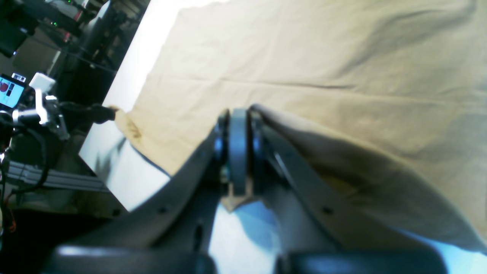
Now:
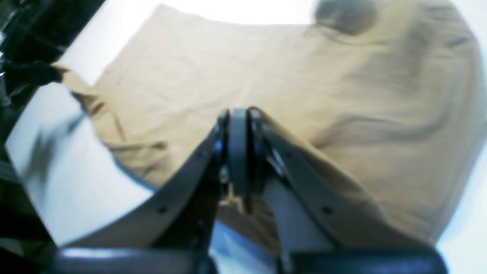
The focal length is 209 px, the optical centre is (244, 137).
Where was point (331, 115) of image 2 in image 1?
[360, 36]
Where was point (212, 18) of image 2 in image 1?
[228, 0]
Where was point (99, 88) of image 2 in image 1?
[145, 92]
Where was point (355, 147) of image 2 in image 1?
[392, 55]
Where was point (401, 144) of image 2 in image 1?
[446, 33]
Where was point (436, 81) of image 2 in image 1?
out of view
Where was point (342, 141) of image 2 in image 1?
[376, 55]
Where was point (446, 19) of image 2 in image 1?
out of view
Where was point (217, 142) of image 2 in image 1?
on the gripper
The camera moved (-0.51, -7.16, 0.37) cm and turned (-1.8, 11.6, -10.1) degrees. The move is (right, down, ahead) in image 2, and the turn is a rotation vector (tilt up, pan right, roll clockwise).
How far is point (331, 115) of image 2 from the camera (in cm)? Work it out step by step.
Match in image 1: (360, 36)
Lens distortion: small
With the camera's turn undone = (360, 36) rotated by (1.8, -11.6, 10.1) degrees = (326, 54)
Parallax in y = 54 - 115 = -61 px
Pixels from centre = 54 - 137 = -83 px
Depth = (focal length · move down - pixels from centre · move ahead) / parallax = (209 · (-7.16) - (-83) · 0.37) / (-61) = (-1496.44 - (-30.71)) / (-61) = -1465.73 / (-61) = 24.0 cm
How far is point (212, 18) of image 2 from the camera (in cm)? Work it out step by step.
Match in image 1: (228, 0)
Lens distortion: small
With the camera's turn undone = (228, 0) rotated by (1.8, -11.6, 10.1) degrees = (210, -18)
Parallax in y = -18 - 18 = -36 px
Pixels from centre = -18 - 137 = -155 px
Depth = (focal length · move down - pixels from centre · move ahead) / parallax = (209 · (-7.16) - (-155) · 0.37) / (-36) = (-1496.44 - (-57.35)) / (-36) = -1439.09 / (-36) = 40.0 cm
